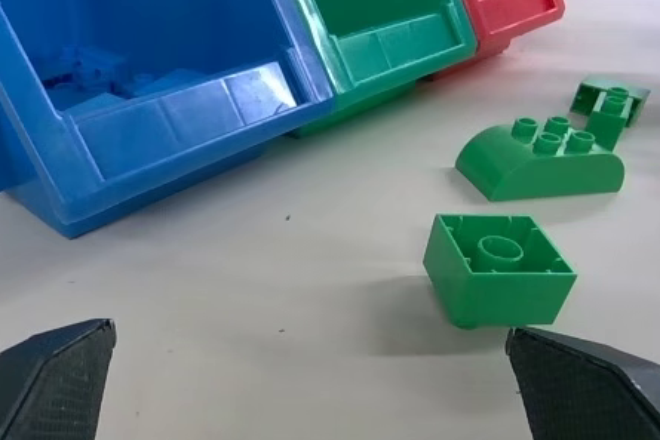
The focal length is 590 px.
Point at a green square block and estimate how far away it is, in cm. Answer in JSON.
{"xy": [496, 268], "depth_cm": 16.2}
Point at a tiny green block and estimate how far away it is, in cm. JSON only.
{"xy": [515, 160], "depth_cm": 22.5}
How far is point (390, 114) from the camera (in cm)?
29.1
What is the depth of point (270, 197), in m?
0.223
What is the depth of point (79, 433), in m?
0.084
